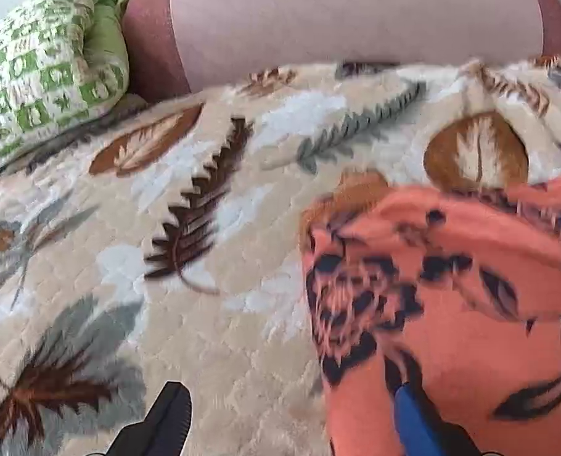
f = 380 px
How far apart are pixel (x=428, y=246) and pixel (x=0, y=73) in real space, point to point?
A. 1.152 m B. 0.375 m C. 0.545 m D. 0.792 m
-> C
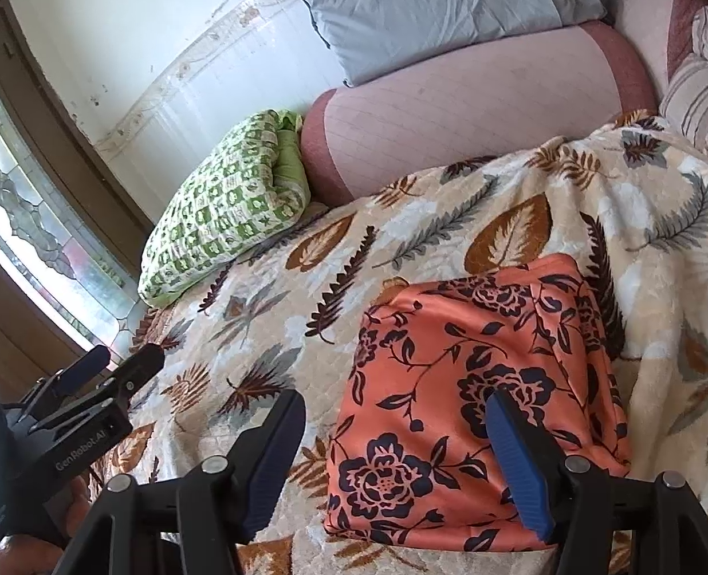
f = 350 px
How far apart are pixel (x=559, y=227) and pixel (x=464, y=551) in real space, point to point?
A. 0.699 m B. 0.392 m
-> B
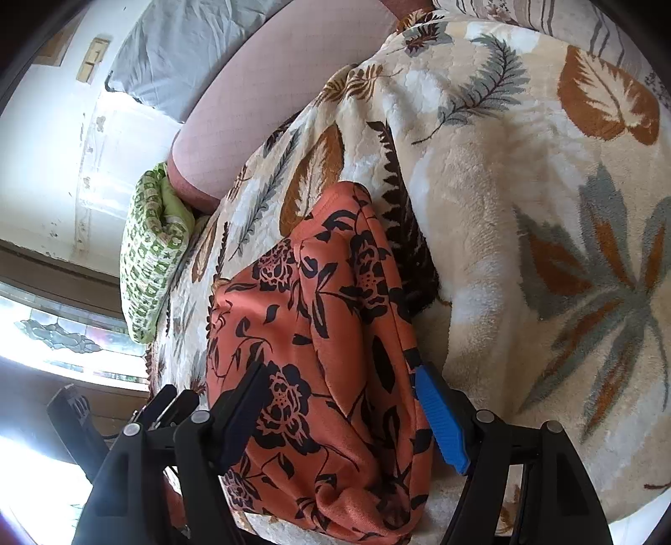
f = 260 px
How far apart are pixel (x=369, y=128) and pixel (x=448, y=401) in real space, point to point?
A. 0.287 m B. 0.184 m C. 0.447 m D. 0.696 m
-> A
